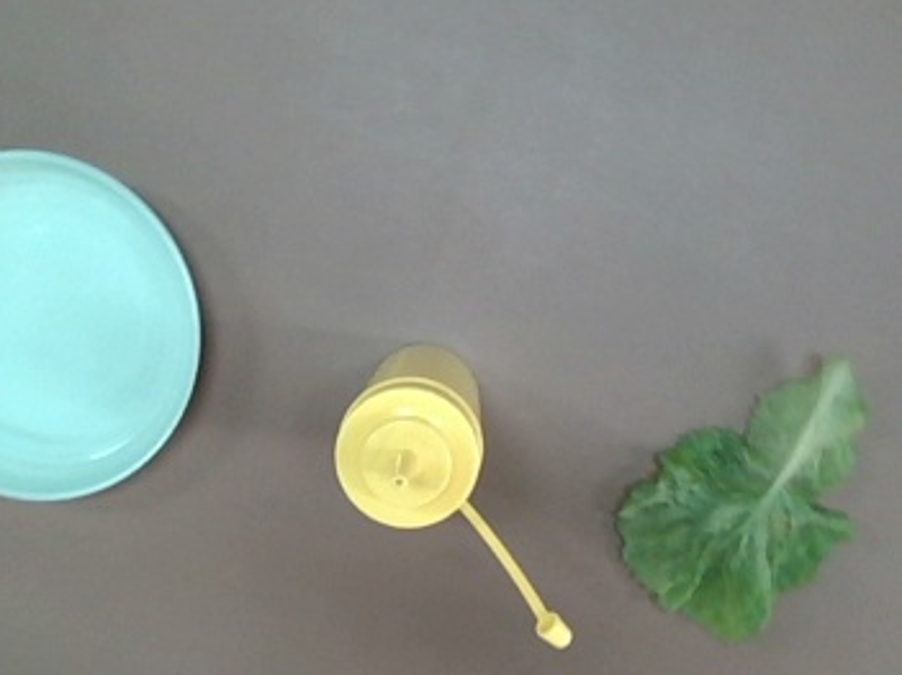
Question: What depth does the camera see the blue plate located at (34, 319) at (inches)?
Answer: The blue plate located at (34, 319) is at a depth of 22.9 in.

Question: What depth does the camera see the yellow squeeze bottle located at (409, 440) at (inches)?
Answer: The yellow squeeze bottle located at (409, 440) is at a depth of 16.3 in.

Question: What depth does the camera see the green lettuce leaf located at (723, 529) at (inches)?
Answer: The green lettuce leaf located at (723, 529) is at a depth of 22.2 in.

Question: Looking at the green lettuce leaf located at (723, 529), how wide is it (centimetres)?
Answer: The physical width of the green lettuce leaf located at (723, 529) comes out to 10.5 cm.

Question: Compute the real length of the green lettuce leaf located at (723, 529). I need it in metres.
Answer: The object referred to as the green lettuce leaf located at (723, 529) is roughly 0.163 m long.

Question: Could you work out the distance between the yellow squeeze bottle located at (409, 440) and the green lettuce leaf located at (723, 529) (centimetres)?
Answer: The real-world distance between the yellow squeeze bottle located at (409, 440) and the green lettuce leaf located at (723, 529) is approximately 23.8 cm.

